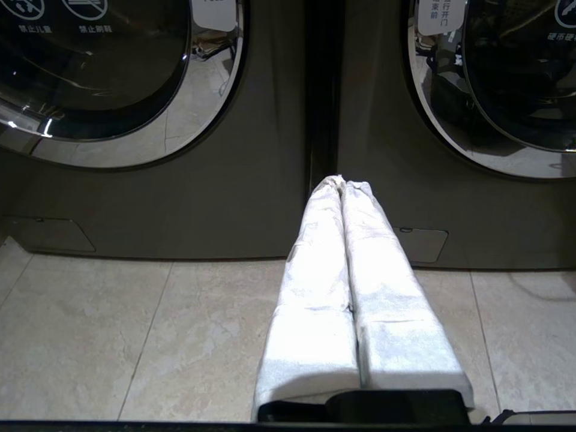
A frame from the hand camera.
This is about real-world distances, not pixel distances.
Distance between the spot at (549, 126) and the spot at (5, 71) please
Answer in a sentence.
My estimate is 31.4 inches.
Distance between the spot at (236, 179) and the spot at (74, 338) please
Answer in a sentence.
My estimate is 19.7 inches.
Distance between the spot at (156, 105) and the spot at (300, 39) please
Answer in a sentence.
My estimate is 9.3 inches.
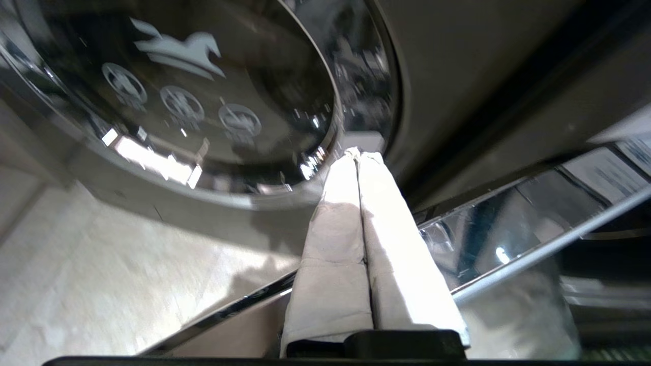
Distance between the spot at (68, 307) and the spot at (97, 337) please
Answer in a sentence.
My estimate is 4.0 inches.
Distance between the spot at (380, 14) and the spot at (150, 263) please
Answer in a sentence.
My estimate is 32.7 inches.
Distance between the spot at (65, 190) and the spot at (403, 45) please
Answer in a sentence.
My estimate is 38.1 inches.
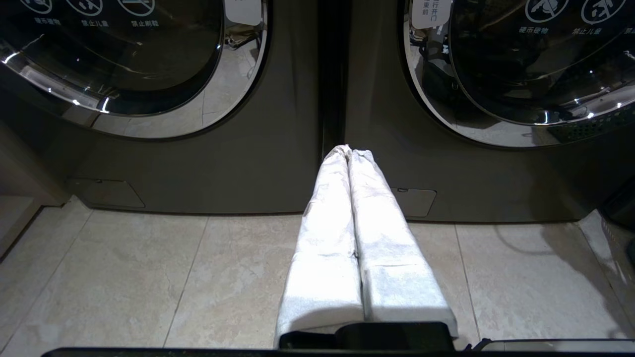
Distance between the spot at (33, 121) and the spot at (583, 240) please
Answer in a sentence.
My estimate is 52.4 inches.
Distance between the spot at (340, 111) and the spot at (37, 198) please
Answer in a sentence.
My estimate is 36.7 inches.
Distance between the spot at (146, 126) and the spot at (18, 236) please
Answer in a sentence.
My estimate is 25.4 inches.
